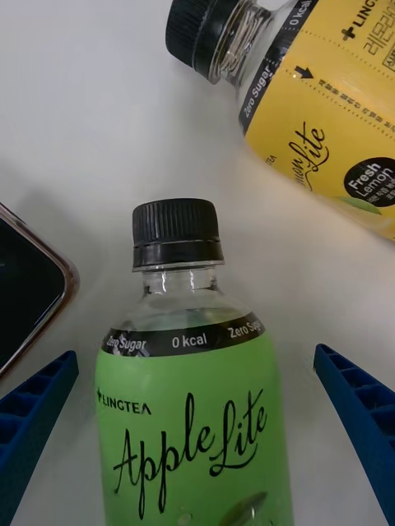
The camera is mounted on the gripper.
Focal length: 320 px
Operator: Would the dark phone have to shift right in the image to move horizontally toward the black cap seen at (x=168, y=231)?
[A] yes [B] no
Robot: A
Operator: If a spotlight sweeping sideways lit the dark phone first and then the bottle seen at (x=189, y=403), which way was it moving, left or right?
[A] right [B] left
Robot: A
